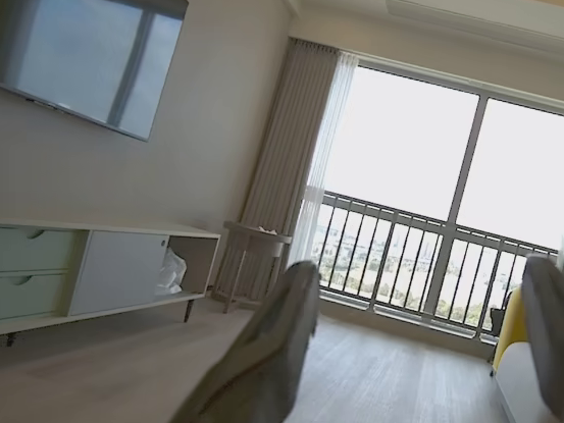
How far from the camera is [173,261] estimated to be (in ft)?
8.578

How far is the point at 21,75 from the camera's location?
6.262ft

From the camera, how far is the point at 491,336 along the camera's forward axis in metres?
3.404

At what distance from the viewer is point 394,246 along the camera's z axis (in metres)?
3.716

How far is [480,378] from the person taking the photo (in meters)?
2.804

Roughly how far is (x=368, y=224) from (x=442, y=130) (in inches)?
35.95

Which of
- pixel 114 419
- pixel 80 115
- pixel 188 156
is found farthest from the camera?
pixel 188 156

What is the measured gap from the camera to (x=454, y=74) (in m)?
3.479

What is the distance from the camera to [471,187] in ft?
11.704

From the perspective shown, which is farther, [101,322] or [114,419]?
[101,322]

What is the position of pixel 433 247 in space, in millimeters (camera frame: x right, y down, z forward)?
(1109, 276, 3615)

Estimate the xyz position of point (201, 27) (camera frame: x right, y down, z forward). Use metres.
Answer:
(-0.418, -0.999, 2.901)

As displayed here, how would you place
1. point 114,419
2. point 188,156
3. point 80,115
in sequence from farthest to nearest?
point 188,156
point 80,115
point 114,419

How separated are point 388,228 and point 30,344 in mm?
2342

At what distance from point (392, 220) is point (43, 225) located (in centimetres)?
249.4

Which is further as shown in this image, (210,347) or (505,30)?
(505,30)

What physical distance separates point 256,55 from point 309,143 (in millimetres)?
698

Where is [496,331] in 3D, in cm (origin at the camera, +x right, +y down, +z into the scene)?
(138.3, 80.5, 311.9)

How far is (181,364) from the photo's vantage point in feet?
7.336

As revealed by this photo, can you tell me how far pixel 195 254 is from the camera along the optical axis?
283.5cm

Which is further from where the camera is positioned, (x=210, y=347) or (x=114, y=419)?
(x=210, y=347)

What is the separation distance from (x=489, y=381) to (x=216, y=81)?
2.393 m

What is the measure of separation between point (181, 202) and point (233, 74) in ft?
2.830
